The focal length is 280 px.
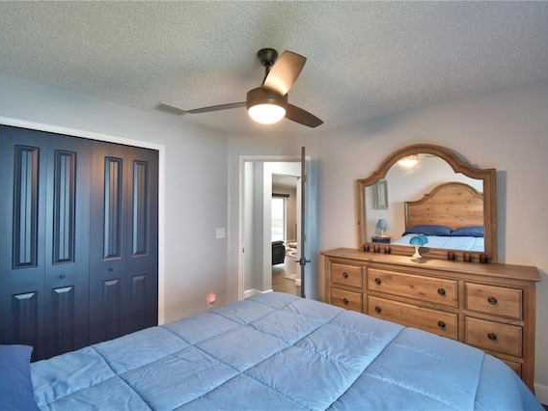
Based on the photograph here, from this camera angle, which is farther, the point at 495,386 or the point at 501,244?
the point at 501,244

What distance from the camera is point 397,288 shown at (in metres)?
2.37

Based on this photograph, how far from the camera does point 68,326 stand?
2.17 meters

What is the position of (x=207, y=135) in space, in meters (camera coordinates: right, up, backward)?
(-0.77, 0.81, -3.17)

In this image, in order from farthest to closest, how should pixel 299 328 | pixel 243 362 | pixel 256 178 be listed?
pixel 256 178 → pixel 299 328 → pixel 243 362

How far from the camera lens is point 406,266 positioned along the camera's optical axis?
232 centimetres

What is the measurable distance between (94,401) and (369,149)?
9.62ft

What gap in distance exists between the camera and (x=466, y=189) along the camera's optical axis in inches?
93.8

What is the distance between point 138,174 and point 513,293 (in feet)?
10.2

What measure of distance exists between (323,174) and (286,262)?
4220 mm

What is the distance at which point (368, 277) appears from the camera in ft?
8.30

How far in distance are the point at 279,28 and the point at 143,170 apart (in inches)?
72.5

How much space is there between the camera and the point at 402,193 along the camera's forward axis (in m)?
2.75

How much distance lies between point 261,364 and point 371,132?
8.40 ft

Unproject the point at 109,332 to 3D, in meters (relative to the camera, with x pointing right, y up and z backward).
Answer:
(-1.46, -1.12, -2.40)

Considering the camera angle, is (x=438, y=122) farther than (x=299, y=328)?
Yes

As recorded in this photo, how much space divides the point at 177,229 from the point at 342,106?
2.04 metres

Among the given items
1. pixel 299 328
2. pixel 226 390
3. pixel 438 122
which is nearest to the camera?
pixel 226 390

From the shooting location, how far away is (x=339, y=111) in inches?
106

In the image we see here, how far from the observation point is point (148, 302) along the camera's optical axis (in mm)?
2645

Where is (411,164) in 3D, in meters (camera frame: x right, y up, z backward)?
(1.32, 0.39, -2.68)

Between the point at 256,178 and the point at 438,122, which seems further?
the point at 256,178

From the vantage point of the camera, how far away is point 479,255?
90.8 inches
